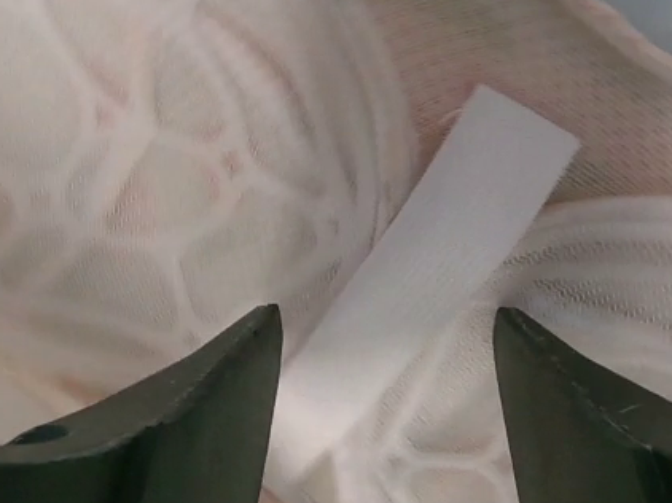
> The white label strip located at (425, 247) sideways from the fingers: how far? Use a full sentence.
To line the gripper up with the white label strip located at (425, 247), it needs to move 1.0cm to the right.
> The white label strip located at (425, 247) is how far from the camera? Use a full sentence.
The white label strip located at (425, 247) has a depth from the camera of 13.6cm.
